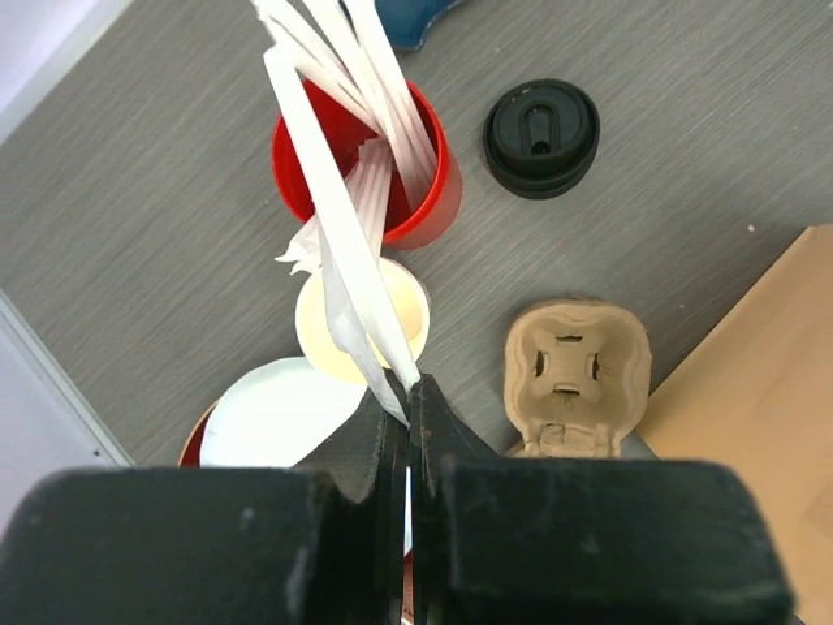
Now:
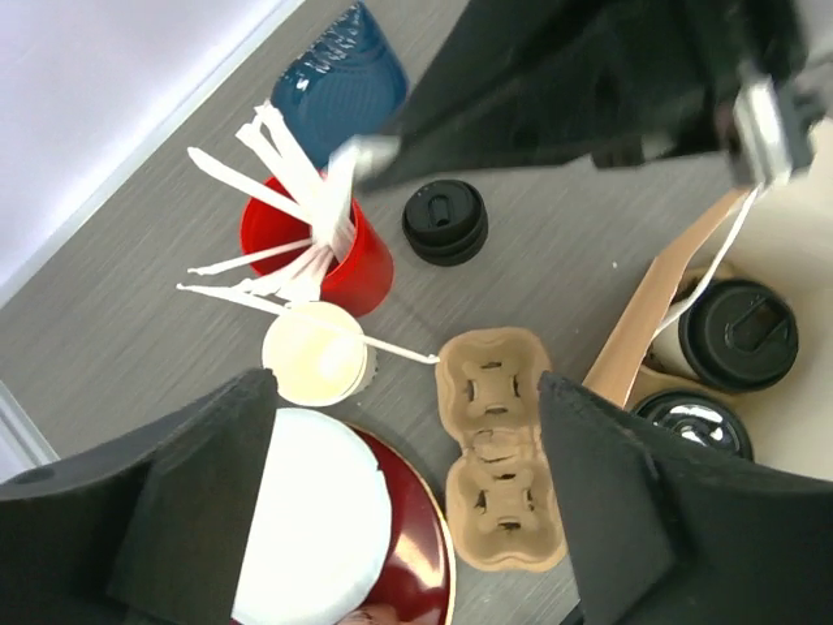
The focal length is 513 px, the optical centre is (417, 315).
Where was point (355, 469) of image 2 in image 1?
hidden
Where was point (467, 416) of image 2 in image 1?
[531, 394]
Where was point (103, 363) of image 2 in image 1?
[100, 263]
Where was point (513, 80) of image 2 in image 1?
moved
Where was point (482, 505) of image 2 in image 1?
hidden
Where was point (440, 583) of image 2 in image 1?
hidden
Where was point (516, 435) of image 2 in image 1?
[592, 436]
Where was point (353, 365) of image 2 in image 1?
[411, 345]
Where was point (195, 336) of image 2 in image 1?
[209, 245]
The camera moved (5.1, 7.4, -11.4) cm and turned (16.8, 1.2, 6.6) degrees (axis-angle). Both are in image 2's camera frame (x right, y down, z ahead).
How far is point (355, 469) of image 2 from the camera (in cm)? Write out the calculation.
Match in image 1: hidden, so can't triangulate
Depth by eye ~ 49.7 cm
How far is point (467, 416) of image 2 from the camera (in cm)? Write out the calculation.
Match in image 1: (531, 394)
Lens distortion: small
Without the rotation = (531, 394) rotated by (-16.8, -1.2, -6.6) degrees = (548, 544)
Shift in y = 544 - 416 = 128 px
Pixels from centre = 544 - 315 = 229 px
Depth = (focal length * move down - pixels from centre * move ahead) / shift = (513 * 7.4 - 229 * (-11.4)) / 128 = (3796.2 - (-2610.6)) / 128 = 6406.8 / 128 = 50.1 cm
